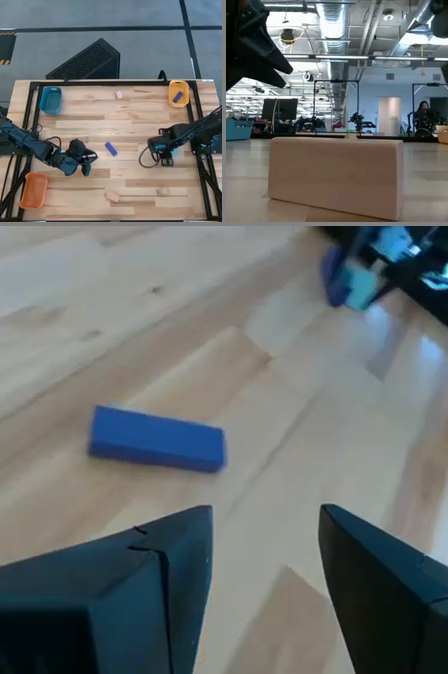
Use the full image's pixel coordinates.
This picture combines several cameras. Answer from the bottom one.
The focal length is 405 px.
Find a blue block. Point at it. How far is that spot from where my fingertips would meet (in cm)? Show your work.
Where the fingertips would meet: pixel (266, 524), depth ≈ 11.0 cm
Blue block: pixel (157, 438), depth ≈ 22.1 cm
Forward = object depth - fingertip depth = 22.1 - 11.0 = 11.1 cm
Right of the fingertips ≈ -4.9 cm
Down from the fingertips ≈ -2.8 cm
Distance = √(forward² + right² + down²) = √(11.1² + (-4.9)² + (-2.8)²) = 12.5 cm
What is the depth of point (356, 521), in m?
0.093
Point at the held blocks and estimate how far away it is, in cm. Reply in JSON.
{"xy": [350, 283], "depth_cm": 40.0}
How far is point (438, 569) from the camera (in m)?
0.068
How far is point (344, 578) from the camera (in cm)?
8.6
